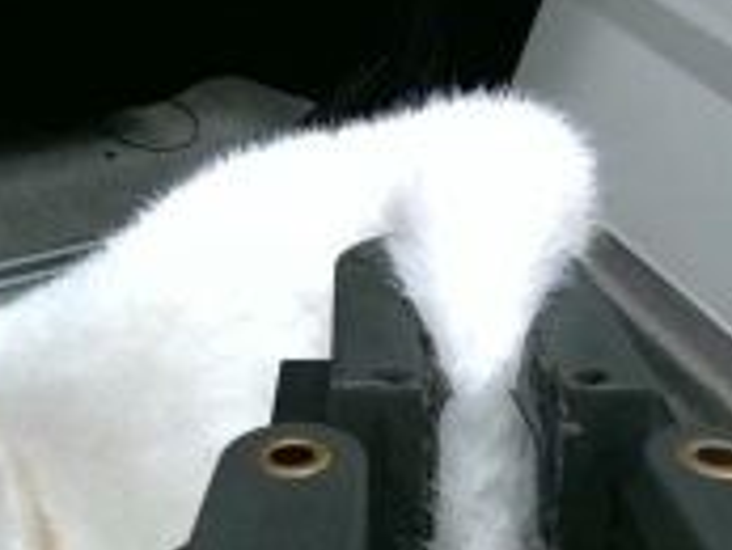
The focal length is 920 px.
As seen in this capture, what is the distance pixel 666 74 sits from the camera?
1488 millimetres

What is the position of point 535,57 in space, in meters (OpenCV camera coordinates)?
(0.318, -0.409, 1.709)

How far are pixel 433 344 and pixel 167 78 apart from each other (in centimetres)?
171.5

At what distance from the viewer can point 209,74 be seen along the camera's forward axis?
176.6 centimetres

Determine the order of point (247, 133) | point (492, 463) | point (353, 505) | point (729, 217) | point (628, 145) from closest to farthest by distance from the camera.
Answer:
point (353, 505) → point (492, 463) → point (729, 217) → point (628, 145) → point (247, 133)

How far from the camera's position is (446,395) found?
0.09 meters

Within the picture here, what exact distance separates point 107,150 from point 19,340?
1616 mm

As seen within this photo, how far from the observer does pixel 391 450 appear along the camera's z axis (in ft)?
0.27

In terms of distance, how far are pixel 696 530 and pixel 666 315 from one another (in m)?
1.62

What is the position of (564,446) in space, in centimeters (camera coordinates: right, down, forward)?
(1.7, 1.5, 7.9)

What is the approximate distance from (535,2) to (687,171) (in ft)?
1.23

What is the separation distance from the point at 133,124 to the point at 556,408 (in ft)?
6.05

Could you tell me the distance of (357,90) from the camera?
5.061 feet

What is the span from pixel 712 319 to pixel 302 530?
158.3cm

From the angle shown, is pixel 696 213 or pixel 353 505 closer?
pixel 353 505

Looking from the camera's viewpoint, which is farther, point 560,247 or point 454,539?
point 560,247

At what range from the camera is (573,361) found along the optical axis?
8.4 cm

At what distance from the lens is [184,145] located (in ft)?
5.96

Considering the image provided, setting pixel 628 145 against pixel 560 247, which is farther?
pixel 628 145

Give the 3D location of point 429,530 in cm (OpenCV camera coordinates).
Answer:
(0.6, 2.4, 8.6)

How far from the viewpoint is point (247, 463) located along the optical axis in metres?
0.07

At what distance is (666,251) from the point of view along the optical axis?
5.192 ft

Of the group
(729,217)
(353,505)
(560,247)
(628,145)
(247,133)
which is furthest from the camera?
(247,133)
